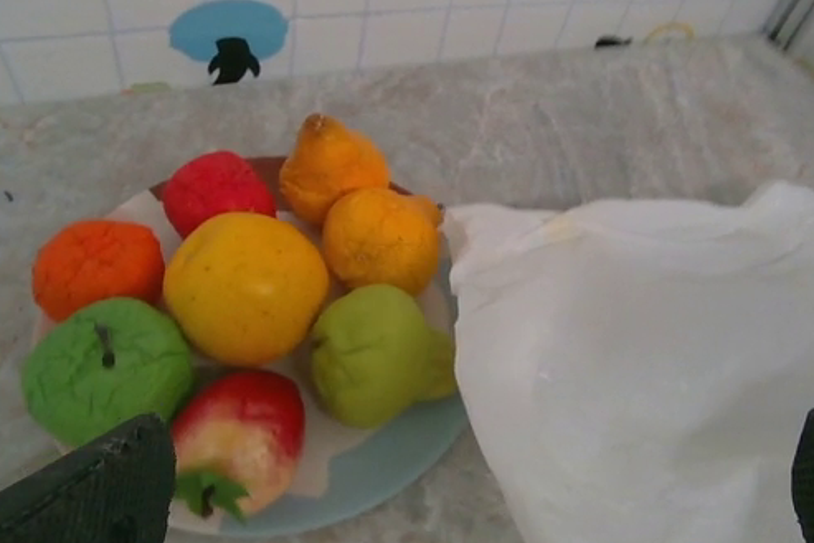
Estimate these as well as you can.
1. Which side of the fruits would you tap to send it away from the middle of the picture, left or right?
right
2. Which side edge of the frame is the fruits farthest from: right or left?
right
